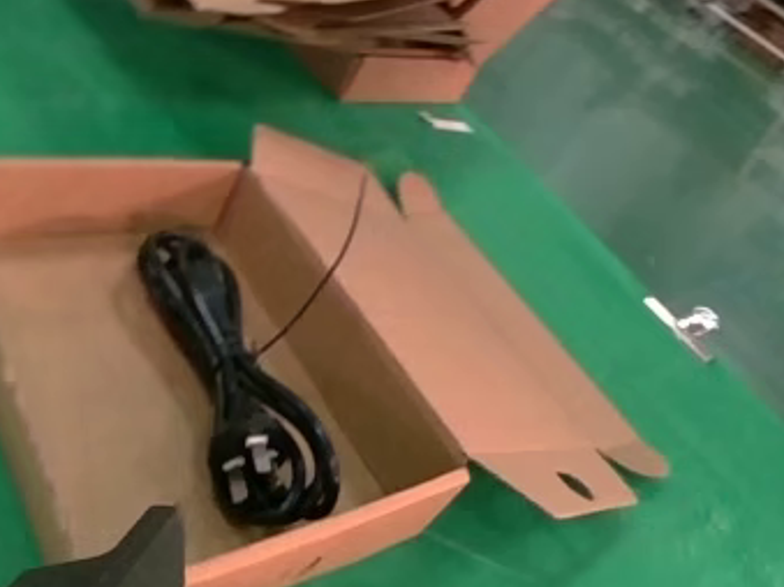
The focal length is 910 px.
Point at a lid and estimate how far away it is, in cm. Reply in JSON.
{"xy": [503, 407], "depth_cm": 54.6}
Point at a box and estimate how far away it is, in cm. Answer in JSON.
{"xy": [431, 373], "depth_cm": 51.4}
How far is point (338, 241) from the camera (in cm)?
58.0
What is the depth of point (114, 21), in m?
0.764
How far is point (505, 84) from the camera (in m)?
3.612
